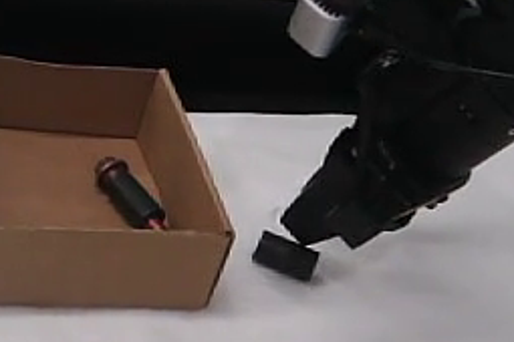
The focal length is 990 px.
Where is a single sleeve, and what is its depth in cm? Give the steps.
Pixel: (287, 252)
Edge pixels: (257, 245), (315, 268)
Span in the image = sqrt((315 - 257)**2 + (268 - 245)**2) = 62 px
Actual span ~ 3.4 cm
Distance = focal length * actual span / span in the image = 990 * 3.4 / 62 = 54.3 cm
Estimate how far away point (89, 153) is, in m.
0.58
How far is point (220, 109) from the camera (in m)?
0.70
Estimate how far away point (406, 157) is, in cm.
46.5
